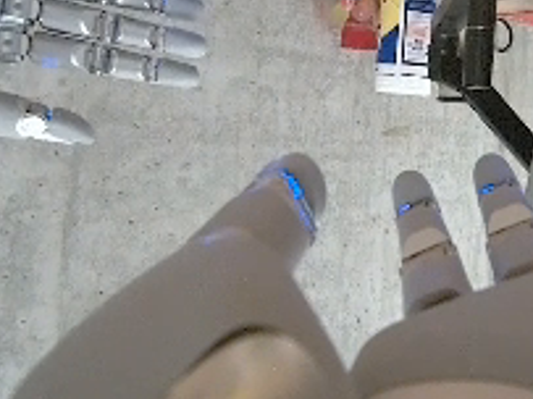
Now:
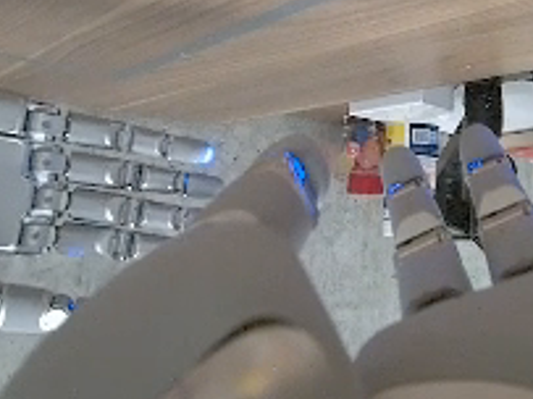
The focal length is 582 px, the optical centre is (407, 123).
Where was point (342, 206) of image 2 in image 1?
[334, 60]
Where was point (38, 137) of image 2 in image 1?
out of view
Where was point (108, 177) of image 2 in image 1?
out of view
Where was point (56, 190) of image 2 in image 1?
out of view
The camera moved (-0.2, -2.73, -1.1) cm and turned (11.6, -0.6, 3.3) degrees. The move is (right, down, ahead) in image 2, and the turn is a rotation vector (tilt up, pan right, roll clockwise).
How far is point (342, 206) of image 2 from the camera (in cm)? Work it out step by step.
Same point in image 1: (334, 60)
Lens distortion: small, but non-square pixels can throw off triangulation
Estimated depth ≈ 131.1 cm
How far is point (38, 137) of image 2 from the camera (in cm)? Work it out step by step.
Same point in image 1: out of view, so can't triangulate
Estimated depth ≈ 36.7 cm
